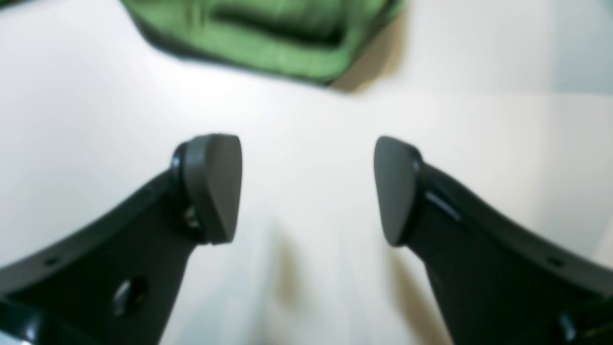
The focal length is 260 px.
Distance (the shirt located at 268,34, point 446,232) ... 17.6 cm
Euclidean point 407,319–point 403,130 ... 14.1 cm
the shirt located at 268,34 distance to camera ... 18.7 cm
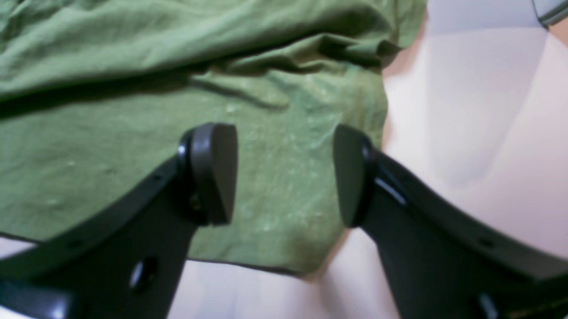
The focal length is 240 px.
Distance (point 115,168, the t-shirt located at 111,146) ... 1.8 cm
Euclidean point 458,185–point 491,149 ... 5.6 cm
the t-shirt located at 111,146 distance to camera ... 19.1 cm
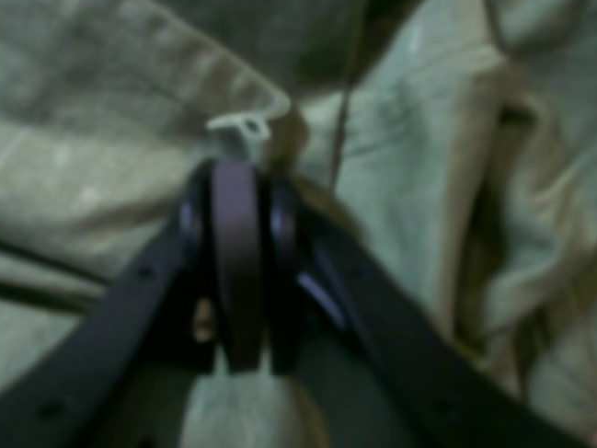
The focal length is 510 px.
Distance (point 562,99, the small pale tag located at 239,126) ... 7.0 cm
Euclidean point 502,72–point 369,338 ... 6.9 cm
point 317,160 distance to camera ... 11.7 cm
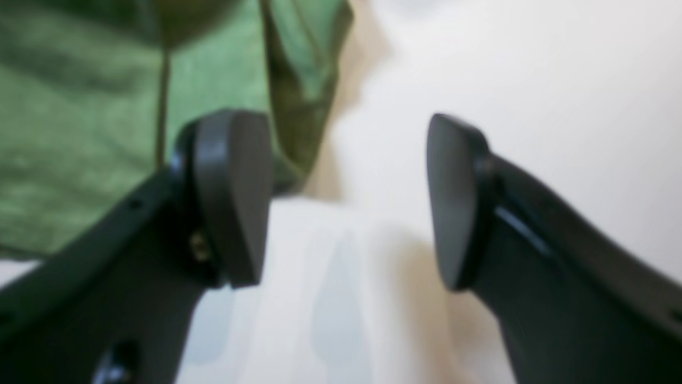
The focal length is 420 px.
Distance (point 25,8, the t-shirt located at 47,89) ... 2.9 cm
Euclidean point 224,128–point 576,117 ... 15.7 cm
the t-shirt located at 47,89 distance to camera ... 16.1 cm
